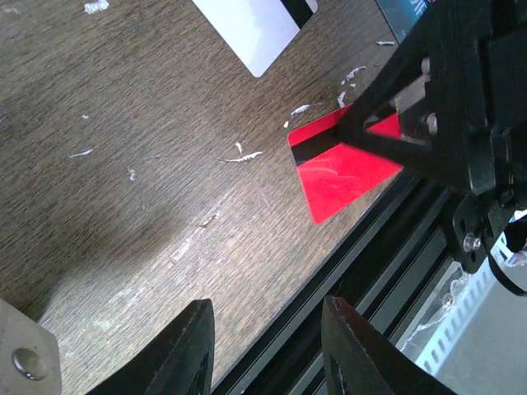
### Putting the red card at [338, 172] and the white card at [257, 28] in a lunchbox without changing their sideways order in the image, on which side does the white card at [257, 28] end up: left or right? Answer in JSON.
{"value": "left"}

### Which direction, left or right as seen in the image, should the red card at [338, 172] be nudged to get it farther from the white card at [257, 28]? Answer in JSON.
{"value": "right"}

